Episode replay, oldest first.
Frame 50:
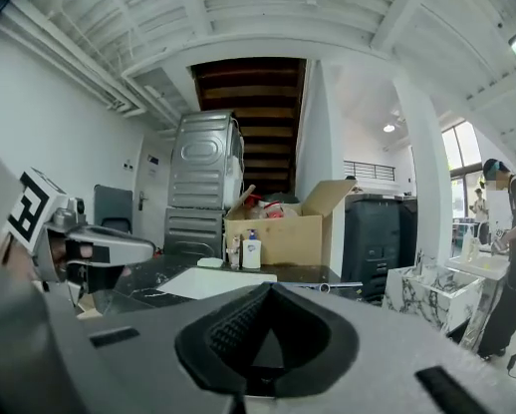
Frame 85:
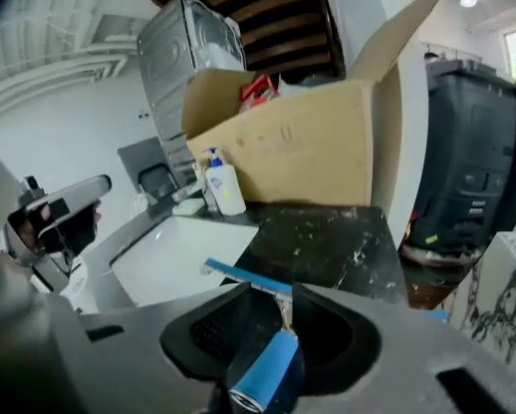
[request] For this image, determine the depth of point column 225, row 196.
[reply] About 42 cm
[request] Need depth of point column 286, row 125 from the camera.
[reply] About 28 cm
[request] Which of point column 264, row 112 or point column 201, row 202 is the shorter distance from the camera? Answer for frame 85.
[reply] Point column 264, row 112
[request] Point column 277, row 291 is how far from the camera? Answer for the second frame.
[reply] About 20 cm
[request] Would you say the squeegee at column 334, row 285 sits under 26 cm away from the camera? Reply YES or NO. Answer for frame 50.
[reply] NO
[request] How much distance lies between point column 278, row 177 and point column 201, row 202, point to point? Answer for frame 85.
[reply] About 33 cm
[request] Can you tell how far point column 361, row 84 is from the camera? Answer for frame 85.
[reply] About 18 cm
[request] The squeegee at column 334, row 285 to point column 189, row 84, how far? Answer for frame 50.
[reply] About 228 cm
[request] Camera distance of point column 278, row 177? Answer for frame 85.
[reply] About 38 cm
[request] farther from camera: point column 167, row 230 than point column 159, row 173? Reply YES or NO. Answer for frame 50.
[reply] NO
